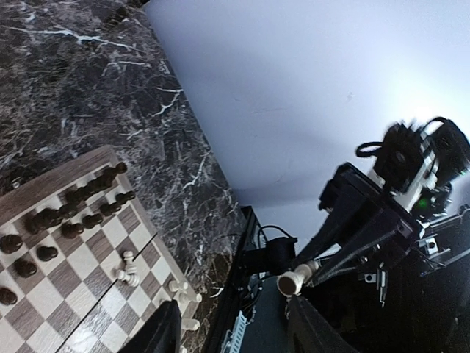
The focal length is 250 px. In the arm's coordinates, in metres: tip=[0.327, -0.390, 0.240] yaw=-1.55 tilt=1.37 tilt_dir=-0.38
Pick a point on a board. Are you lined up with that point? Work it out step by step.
Board: at (72, 308)
Spot straight below the gripper: (39, 306)
Offset right in the picture: about 0.035 m
Offset up in the picture: about 0.009 m
Picture right, in the arm's axes = (cos(yaw), sin(yaw)) = (cos(-1.55), sin(-1.55)) = (0.021, -1.000)
Picture up, in the arm's axes = (-sin(yaw), cos(yaw)) = (1.000, 0.021)
Move = offset right * picture right + offset up * picture up = 0.035 * (0.021, -1.000) + 0.009 * (1.000, 0.021) = (0.010, -0.035) m
Target = tip + move = (0.327, -0.390) + (0.010, -0.035) = (0.337, -0.425) m
Distance to move = sqrt(0.010^2 + (-0.035)^2) = 0.036 m
Lined up (within 0.02 m)? 0.036 >= 0.02, so no
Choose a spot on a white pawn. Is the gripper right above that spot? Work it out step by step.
White pawn: at (131, 268)
Spot straight below the gripper: (39, 306)
Offset right in the picture: about 0.090 m
Offset up in the picture: about 0.074 m
Picture right, in the arm's axes = (cos(yaw), sin(yaw)) = (cos(-1.55), sin(-1.55)) = (0.021, -1.000)
Picture up, in the arm's axes = (-sin(yaw), cos(yaw)) = (1.000, 0.021)
Move = offset right * picture right + offset up * picture up = 0.090 * (0.021, -1.000) + 0.074 * (1.000, 0.021) = (0.076, -0.088) m
Target = tip + move = (0.327, -0.390) + (0.076, -0.088) = (0.403, -0.478) m
Distance to move = sqrt(0.076^2 + (-0.088)^2) = 0.116 m
Lined up (within 0.02 m)? 0.116 >= 0.02, so no
